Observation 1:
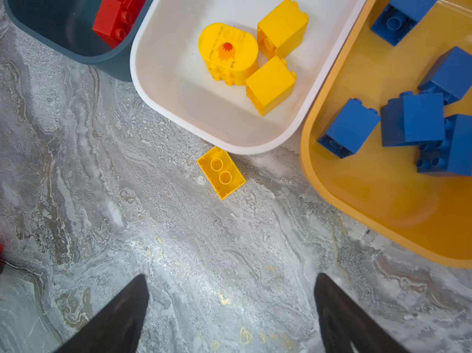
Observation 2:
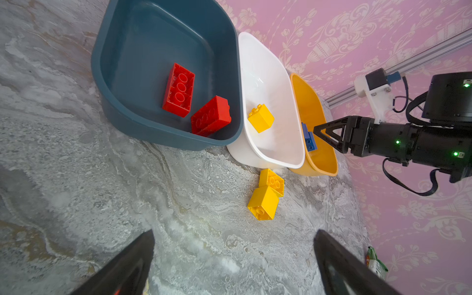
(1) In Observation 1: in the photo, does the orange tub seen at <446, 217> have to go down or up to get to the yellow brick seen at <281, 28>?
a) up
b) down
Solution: a
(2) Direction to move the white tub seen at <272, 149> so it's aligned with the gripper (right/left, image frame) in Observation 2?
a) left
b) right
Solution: a
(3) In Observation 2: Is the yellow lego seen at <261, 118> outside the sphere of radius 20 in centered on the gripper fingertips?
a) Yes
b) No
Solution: b
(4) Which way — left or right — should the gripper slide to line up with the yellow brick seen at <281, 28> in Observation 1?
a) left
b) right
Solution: b
